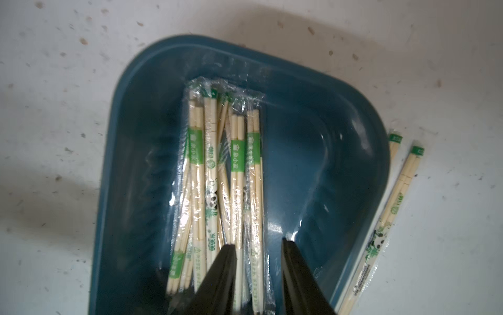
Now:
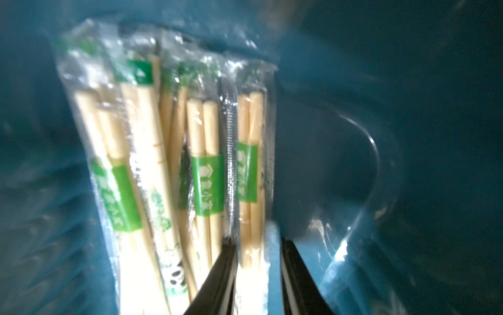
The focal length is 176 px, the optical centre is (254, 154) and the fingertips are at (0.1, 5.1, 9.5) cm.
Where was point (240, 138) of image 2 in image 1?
[250, 130]
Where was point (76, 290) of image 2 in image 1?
[154, 213]
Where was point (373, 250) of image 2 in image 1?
[324, 188]
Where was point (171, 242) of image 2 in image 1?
[213, 176]
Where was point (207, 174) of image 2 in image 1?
[236, 149]
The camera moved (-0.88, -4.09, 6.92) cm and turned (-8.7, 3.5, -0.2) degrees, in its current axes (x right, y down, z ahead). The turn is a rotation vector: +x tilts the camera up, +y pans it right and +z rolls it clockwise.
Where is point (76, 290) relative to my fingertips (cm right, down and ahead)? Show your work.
Match in image 1: (154, 213)
Lens distortion: small
Without the rotation = (154, 213) rotated by (8.7, -3.5, 0.2) degrees = (143, 186)
Disparity in y = 186 - 290 = -104 px
Pixels from centre = 186 - 154 = 32 px
Depth = (focal length * move down - pixels from centre * move ahead) / disparity = (176 * (-4.09) - 32 * 6.92) / (-104) = (-719.84 - 221.44) / (-104) = -941.28 / (-104) = 9.1 cm
Right of the camera: about -9.3 cm
Down from the camera: about 6.5 cm
From the fingertips = (right, down, depth) - fingertips = (-9.3, 6.5, 9.1) - (0.1, 5.1, 9.5) = (-9.4, 1.4, -0.4) cm
Is that point where the fingertips would close? no
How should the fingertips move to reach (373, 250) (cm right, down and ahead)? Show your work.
Match in image 1: (324, 188)
Lens distortion: small
Without the rotation = (324, 188) rotated by (8.7, -3.5, 0.2) degrees = (311, 161)
Disparity in y = 161 - 250 = -89 px
Pixels from centre = 161 - 154 = 7 px
Depth = (focal length * move down - pixels from centre * move ahead) / disparity = (176 * (-4.09) - 7 * 6.92) / (-89) = (-719.84 - 48.44) / (-89) = -768.28 / (-89) = 8.6 cm
Right of the camera: about 5.8 cm
Down from the camera: about 4.4 cm
From the fingertips = (right, down, depth) - fingertips = (5.8, 4.4, 8.6) - (0.1, 5.1, 9.5) = (5.7, -0.7, -0.9) cm
Is that point where the fingertips would close? no
